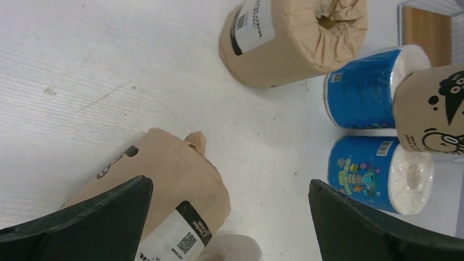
**Question:** Which has fewer pixel columns between it and the image's right edge: the kraft roll at pixel (284, 47) or the printed brown roll at pixel (448, 99)?
**Answer:** the printed brown roll

**Question:** Turn the image a quarter turn counterclockwise. Which of the printed brown roll at pixel (448, 99) or the kraft roll at pixel (284, 47) would then be further right?
**Answer:** the printed brown roll

**Question:** Which side of the frame, right or left, would you cut away to lose the printed brown roll at pixel (448, 99) while keeping the kraft roll at pixel (284, 47)?
**Answer:** right

**Question:** A scan reads the image's pixels row by row starting from the top. Which does it reach first, the printed brown roll at pixel (448, 99) or the kraft roll at pixel (284, 47)?
**Answer:** the kraft roll

